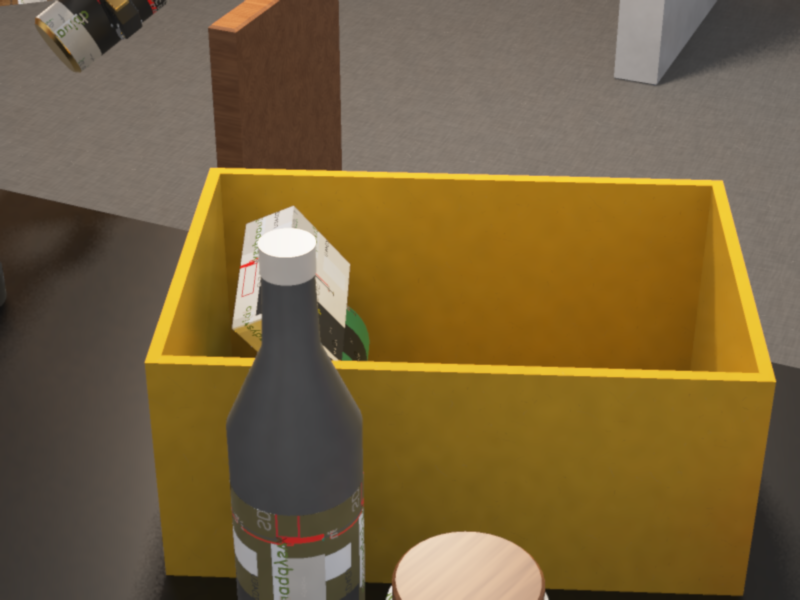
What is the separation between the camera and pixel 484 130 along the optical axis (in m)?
3.04

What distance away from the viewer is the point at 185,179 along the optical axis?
286.1 cm

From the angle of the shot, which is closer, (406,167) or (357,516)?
(357,516)

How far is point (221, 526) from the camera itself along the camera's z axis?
1.02 m

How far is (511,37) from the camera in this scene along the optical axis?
3.43 meters

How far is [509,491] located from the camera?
39.16 inches

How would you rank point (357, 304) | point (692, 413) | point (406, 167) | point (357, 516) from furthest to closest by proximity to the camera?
point (406, 167) → point (357, 304) → point (692, 413) → point (357, 516)

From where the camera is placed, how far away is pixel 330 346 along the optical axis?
1.07 metres

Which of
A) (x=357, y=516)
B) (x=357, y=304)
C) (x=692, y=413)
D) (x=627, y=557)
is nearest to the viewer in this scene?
(x=357, y=516)

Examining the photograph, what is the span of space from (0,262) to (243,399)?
21.40 inches

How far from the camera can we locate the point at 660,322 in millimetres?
1219

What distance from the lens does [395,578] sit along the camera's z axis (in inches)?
33.36

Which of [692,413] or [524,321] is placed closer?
[692,413]

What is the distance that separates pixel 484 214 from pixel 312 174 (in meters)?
0.13

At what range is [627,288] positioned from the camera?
120.4 cm

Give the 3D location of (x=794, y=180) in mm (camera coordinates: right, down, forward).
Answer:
(716, -217, 2861)

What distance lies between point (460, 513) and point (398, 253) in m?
0.26

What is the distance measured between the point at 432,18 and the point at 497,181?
242.5 cm

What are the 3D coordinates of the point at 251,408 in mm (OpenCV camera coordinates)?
(-80, 59, 851)

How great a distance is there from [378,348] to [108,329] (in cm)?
23.1

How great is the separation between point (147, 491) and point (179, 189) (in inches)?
69.02

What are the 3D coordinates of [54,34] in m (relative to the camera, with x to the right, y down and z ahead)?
(-0.325, -0.250, 1.481)

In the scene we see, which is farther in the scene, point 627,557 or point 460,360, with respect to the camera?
point 460,360
